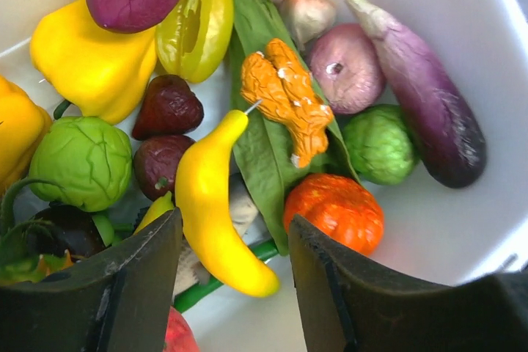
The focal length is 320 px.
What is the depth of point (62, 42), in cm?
19.6
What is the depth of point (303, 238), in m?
0.113
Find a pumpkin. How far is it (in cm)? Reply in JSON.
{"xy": [328, 198], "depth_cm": 23.6}
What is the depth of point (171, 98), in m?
0.234
